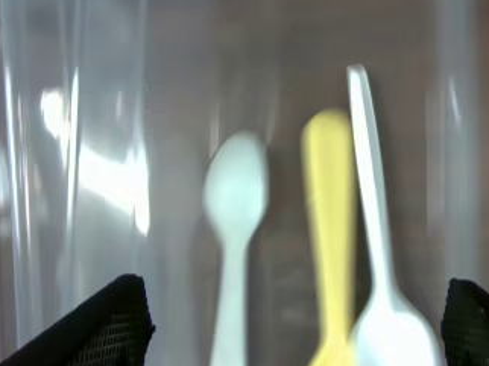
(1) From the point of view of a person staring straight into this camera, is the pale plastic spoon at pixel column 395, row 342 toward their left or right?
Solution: Left
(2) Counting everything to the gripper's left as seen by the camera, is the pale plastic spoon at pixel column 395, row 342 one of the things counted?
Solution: No
